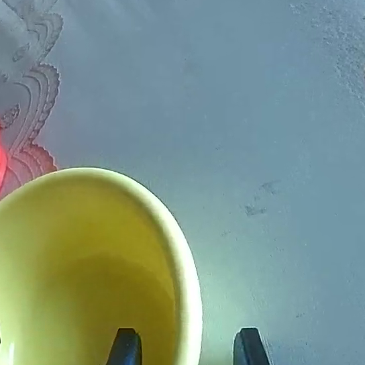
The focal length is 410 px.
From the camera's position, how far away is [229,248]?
146mm

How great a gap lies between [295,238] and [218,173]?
0.145 feet

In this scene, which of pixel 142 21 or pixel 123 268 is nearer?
pixel 123 268

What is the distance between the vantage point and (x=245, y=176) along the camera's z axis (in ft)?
0.524

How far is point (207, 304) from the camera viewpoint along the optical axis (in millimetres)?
138

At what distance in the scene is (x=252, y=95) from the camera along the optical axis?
0.181 m

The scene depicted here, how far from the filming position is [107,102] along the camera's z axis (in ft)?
0.742

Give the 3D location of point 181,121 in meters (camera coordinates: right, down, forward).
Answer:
(0.000, -0.028, 0.192)

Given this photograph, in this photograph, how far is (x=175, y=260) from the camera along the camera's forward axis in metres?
0.102

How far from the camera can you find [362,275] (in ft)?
0.395

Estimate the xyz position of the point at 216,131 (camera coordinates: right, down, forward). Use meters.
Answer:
(0.015, -0.022, 0.179)

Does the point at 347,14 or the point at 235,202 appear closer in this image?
the point at 235,202

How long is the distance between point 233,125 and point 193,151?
0.80 inches

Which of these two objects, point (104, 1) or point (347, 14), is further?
point (104, 1)

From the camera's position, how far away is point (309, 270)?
129 mm

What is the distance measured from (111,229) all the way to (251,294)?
0.054 meters

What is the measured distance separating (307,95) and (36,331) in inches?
5.94
